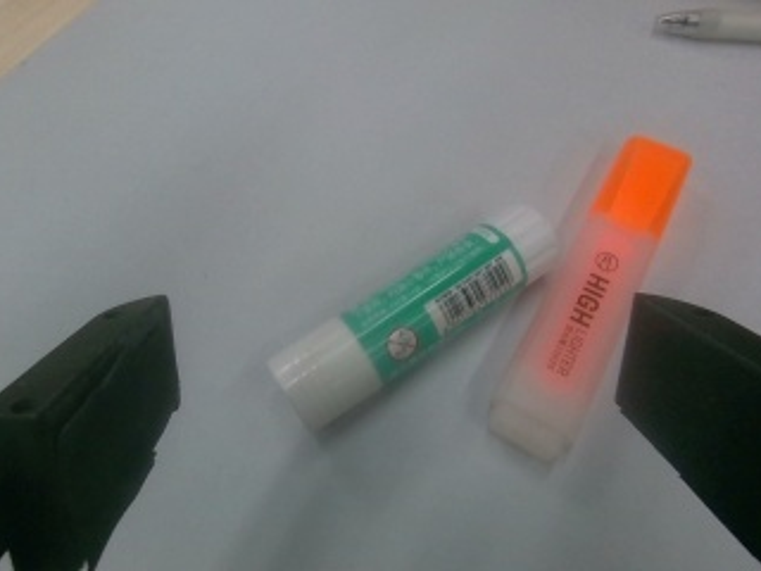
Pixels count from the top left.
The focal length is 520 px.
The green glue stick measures 2 cm across.
